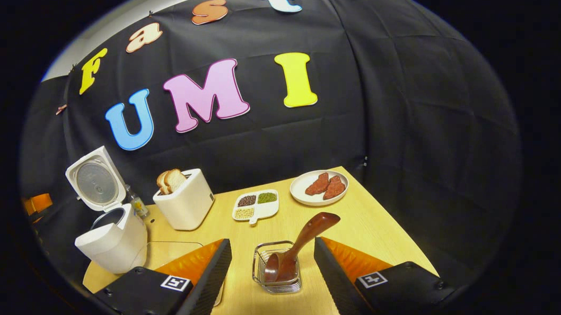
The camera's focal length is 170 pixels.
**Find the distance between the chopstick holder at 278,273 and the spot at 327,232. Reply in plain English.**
~200 mm

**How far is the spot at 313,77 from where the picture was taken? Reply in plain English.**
Roughly 710 mm.

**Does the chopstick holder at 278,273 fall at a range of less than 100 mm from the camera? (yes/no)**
No

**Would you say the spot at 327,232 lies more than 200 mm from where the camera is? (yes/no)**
Yes

